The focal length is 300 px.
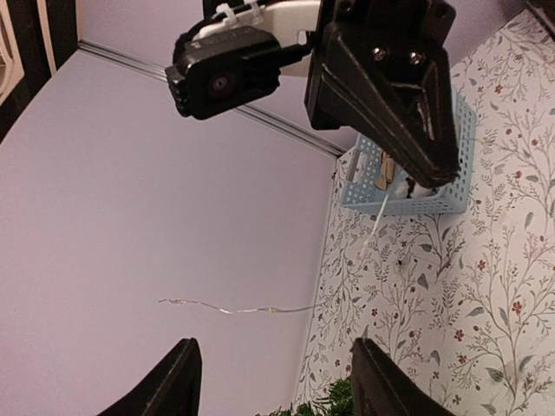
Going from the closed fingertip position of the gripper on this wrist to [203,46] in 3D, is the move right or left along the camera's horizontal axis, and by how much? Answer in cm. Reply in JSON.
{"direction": "left", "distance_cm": 3.2}

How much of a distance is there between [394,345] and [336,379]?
0.17m

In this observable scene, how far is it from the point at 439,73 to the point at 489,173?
36.8 centimetres

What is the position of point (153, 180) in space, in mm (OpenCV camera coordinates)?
(-305, -60, 703)

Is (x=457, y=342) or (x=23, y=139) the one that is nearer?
(x=457, y=342)

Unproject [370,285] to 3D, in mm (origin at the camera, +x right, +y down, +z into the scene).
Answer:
(195, 165, 566)

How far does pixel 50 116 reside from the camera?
2.060ft

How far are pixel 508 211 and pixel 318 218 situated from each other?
573 mm

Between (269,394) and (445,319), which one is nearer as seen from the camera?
(445,319)

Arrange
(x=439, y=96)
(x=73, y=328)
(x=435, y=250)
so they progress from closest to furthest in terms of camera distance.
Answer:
(x=439, y=96) → (x=435, y=250) → (x=73, y=328)

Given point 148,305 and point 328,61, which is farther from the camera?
point 148,305

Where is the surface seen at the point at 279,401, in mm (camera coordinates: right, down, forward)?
(12, 495, 630)

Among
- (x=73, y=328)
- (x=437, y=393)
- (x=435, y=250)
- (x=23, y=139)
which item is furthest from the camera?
(x=23, y=139)

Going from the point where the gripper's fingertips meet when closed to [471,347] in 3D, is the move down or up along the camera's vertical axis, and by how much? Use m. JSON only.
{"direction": "down", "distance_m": 0.142}

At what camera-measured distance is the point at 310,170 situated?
0.92m

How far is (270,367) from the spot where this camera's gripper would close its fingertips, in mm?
662

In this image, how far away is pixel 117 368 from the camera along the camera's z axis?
1.699 ft

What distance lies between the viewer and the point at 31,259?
510 millimetres

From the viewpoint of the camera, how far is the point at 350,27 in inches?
4.77

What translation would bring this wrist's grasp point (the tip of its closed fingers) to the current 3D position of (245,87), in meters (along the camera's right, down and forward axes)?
(-0.015, -0.111, 0.048)

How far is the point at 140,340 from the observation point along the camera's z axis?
56.4cm

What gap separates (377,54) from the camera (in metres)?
0.12

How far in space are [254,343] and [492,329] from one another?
53.0cm

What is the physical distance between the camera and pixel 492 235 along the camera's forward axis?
1.129 ft

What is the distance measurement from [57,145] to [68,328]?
45.6cm

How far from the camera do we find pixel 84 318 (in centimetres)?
52.6

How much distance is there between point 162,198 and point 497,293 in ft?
2.33
